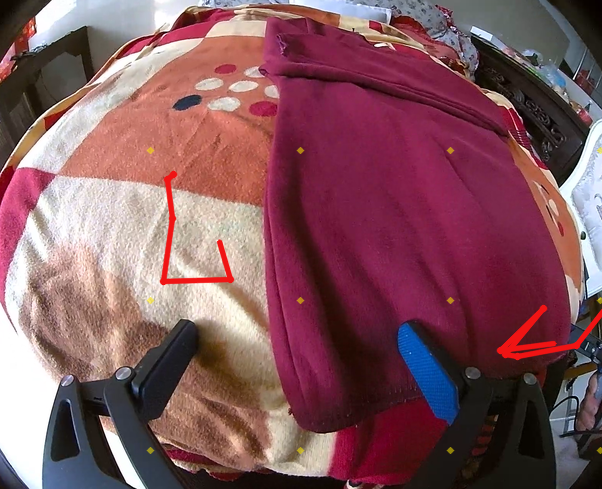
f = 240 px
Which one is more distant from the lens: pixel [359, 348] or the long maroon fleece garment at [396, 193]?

The long maroon fleece garment at [396, 193]

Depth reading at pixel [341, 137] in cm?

17.0 cm

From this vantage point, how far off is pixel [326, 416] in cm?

8.6 cm

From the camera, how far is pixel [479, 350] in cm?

9.9 cm

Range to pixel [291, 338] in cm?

10.1 cm

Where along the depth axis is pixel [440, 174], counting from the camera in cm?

15.9 cm

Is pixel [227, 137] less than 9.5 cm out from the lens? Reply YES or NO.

NO

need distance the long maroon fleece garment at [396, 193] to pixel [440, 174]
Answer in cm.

5.0 cm

